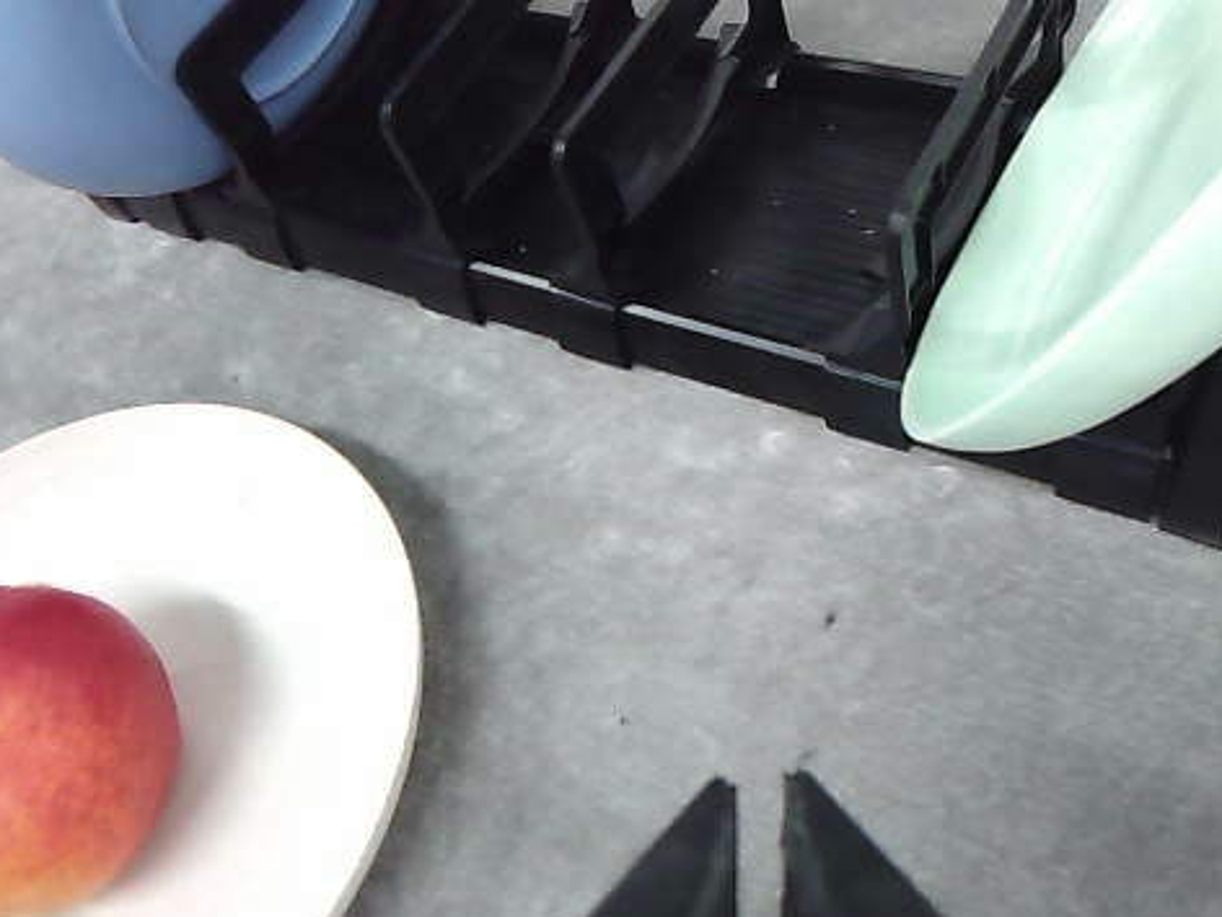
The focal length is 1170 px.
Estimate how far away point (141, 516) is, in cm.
34.0
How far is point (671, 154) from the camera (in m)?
0.337
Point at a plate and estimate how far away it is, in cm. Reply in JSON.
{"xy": [299, 591], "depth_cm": 31.4}
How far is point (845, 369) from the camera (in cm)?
29.1
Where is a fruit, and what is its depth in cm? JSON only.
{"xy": [24, 747], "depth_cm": 23.7}
